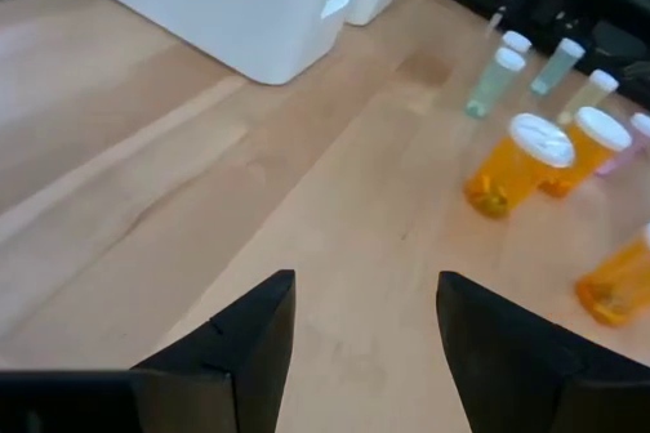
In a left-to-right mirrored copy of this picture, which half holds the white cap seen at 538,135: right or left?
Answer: left
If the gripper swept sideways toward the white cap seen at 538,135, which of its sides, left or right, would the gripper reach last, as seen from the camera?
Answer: right
